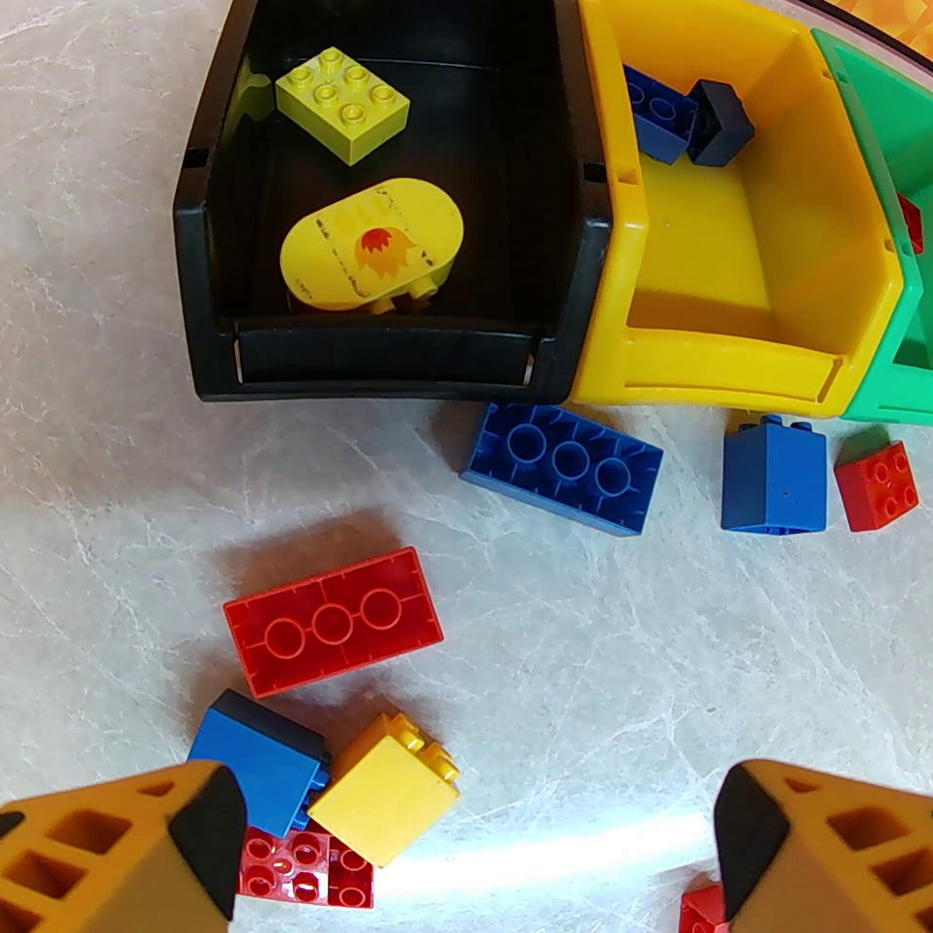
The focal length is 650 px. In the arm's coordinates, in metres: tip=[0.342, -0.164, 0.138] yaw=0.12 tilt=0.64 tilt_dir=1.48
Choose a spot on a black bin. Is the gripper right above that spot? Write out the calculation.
Black bin: pixel (478, 36)
Spot straight below the gripper: (375, 667)
Gap right in the image ≈ 0.034 m
Gap up in the image ≈ 0.253 m
Image right, in the arm's axes = (cos(yaw), sin(yaw)) = (cos(0.12), sin(0.12)) = (0.993, 0.120)
Image up, in the arm's axes = (-sin(yaw), cos(yaw)) = (-0.120, 0.993)
Move = gap right · image right + gap up · image up = 0.034 · (0.993, 0.120) + 0.253 · (-0.120, 0.993) = (0.003, 0.255) m
Goal = tip + move = (0.342, -0.164) + (0.003, 0.255) = (0.345, 0.091) m
Distance to move = √(0.003² + 0.255²) = 0.255 m
Lined up (within 0.02 m)? 0.255 ≥ 0.02, so no
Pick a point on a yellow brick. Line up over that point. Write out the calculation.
Yellow brick: pixel (327, 94)
Spot straight below the gripper: (375, 667)
Gap right in the image ≈ -0.027 m
Gap up in the image ≈ 0.212 m
Image right, in the arm's axes = (cos(yaw), sin(yaw)) = (cos(0.12), sin(0.12)) = (0.993, 0.120)
Image up, in the arm's axes = (-sin(yaw), cos(yaw)) = (-0.120, 0.993)
Move = gap right · image right + gap up · image up = -0.027 · (0.993, 0.120) + 0.212 · (-0.120, 0.993) = (-0.052, 0.207) m
Goal = tip + move = (0.342, -0.164) + (-0.052, 0.207) = (0.290, 0.043) m
Distance to move = √((-0.052)² + 0.207²) = 0.213 m
Lined up already (within 0.02 m)? 0.213 ≥ 0.02, so no
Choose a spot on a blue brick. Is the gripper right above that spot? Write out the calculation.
Blue brick: pixel (550, 458)
Spot straight below the gripper: (375, 667)
Gap right in the image ≈ 0.058 m
Gap up in the image ≈ 0.068 m
Image right, in the arm's axes = (cos(yaw), sin(yaw)) = (cos(0.12), sin(0.12)) = (0.993, 0.120)
Image up, in the arm's axes = (-sin(yaw), cos(yaw)) = (-0.120, 0.993)
Move = gap right · image right + gap up · image up = 0.058 · (0.993, 0.120) + 0.068 · (-0.120, 0.993) = (0.049, 0.074) m
Goal = tip + move = (0.342, -0.164) + (0.049, 0.074) = (0.391, -0.090) m
Distance to move = √(0.049² + 0.074²) = 0.089 m
Lined up (within 0.02 m)? 0.089 ≥ 0.02, so no
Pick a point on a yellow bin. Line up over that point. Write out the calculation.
Yellow bin: pixel (752, 283)
Spot straight below the gripper: (375, 667)
Gap right in the image ≈ 0.164 m
Gap up in the image ≈ 0.154 m
Image right, in the arm's axes = (cos(yaw), sin(yaw)) = (cos(0.12), sin(0.12)) = (0.993, 0.120)
Image up, in the arm's axes = (-sin(yaw), cos(yaw)) = (-0.120, 0.993)
Move = gap right · image right + gap up · image up = 0.164 · (0.993, 0.120) + 0.154 · (-0.120, 0.993) = (0.144, 0.173) m
Goal = tip + move = (0.342, -0.164) + (0.144, 0.173) = (0.486, 0.009) m
Distance to move = √(0.144² + 0.173²) = 0.225 m
Lined up already (within 0.02 m)? 0.225 ≥ 0.02, so no
